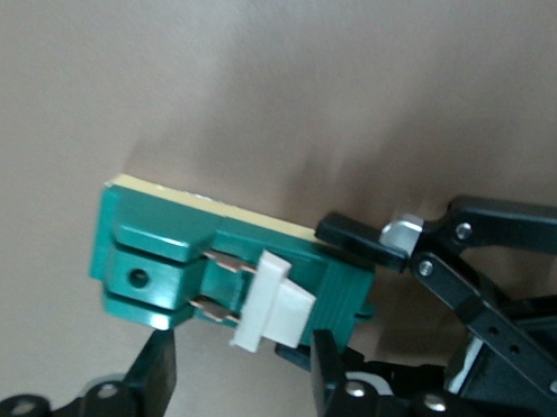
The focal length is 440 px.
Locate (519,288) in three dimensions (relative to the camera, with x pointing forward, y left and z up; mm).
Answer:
(204, -112, -37)

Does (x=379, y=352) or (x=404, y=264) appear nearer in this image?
(x=404, y=264)

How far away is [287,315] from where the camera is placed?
0.164 meters

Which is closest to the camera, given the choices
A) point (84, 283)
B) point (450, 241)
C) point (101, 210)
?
point (450, 241)

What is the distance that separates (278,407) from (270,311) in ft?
0.312

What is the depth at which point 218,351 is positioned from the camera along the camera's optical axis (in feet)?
0.732

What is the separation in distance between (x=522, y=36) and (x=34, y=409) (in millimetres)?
207

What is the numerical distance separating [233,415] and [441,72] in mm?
199

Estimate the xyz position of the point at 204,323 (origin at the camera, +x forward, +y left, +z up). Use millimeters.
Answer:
(218, 37, -57)

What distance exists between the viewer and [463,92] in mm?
179

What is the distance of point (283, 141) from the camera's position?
18.9 cm

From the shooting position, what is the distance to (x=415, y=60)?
176 millimetres

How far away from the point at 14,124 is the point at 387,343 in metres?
0.204

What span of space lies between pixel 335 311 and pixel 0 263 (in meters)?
0.167

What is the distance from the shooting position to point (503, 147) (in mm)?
185

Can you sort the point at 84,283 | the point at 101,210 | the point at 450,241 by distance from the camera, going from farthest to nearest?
1. the point at 84,283
2. the point at 101,210
3. the point at 450,241

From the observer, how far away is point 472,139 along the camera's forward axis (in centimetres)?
18.5

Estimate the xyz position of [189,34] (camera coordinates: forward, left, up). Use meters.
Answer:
(0.177, 0.037, 0.072)

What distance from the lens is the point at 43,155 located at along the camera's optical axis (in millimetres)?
196

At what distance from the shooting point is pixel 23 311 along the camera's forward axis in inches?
8.75

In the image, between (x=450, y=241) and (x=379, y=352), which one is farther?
(x=379, y=352)

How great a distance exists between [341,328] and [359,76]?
10.6cm

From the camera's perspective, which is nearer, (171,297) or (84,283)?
(171,297)
